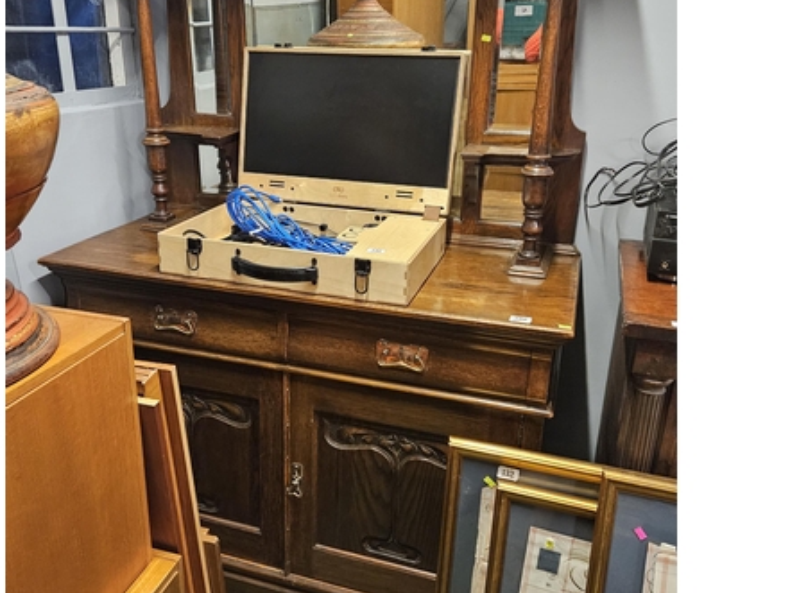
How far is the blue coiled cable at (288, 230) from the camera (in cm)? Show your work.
Opposite edges: (225, 201), (352, 248)
Physical size ≈ 28.3 cm
Size in the image = √((352 - 225)² + (248 - 201)²) = 135 px
Focal length ≈ 700 px
Depth = focal length · physical size / size in the image = 700 · 28.3 / 135 = 146.7 cm
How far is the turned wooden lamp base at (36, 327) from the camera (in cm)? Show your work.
Opposite edges: (8, 279), (8, 387)
Physical size ≈ 11.1 cm
Size in the image = 387 - 279 = 108 px
Depth = focal length · physical size / size in the image = 700 · 11.1 / 108 = 71.9 cm
